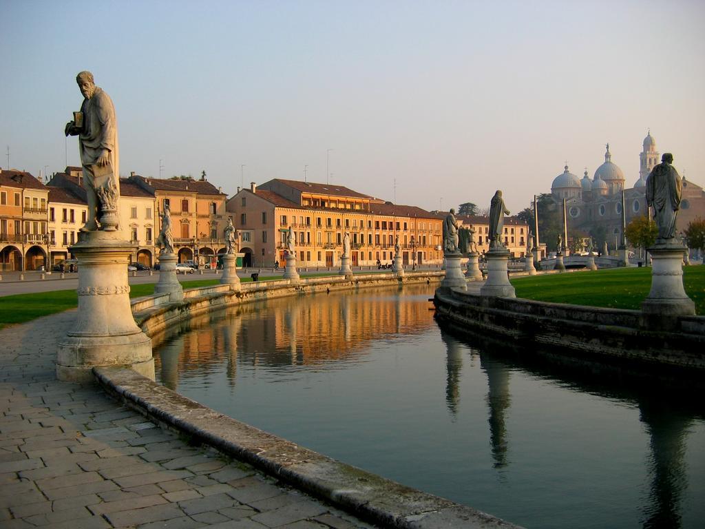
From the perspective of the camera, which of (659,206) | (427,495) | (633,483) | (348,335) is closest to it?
(427,495)

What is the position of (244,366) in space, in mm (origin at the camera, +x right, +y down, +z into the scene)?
(-2507, 2379, 15609)

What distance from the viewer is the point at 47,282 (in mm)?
47406

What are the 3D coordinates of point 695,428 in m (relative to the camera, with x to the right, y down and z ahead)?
(5.07, 2.41, 9.91)

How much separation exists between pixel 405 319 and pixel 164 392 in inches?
771

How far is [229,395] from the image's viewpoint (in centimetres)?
1239

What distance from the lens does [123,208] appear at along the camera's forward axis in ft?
262

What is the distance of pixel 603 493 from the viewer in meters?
7.33

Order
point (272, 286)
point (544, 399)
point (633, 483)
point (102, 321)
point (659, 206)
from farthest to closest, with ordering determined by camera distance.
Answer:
point (272, 286) > point (659, 206) > point (544, 399) > point (102, 321) > point (633, 483)

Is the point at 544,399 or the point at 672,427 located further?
the point at 544,399

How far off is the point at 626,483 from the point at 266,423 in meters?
5.17

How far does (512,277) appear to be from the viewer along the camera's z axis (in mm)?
49375

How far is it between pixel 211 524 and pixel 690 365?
11464 mm

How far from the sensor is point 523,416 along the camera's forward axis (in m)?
10.8

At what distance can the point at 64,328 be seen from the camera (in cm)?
1686

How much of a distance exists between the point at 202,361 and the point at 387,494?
12.4 metres

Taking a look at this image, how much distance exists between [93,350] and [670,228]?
458 inches

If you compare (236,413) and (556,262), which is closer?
(236,413)

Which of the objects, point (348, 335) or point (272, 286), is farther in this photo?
point (272, 286)

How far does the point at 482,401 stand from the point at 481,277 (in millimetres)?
37111

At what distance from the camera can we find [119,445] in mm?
6379

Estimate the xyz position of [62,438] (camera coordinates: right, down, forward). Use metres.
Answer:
(-2.85, 1.71, 6.61)

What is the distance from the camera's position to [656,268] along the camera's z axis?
14234mm
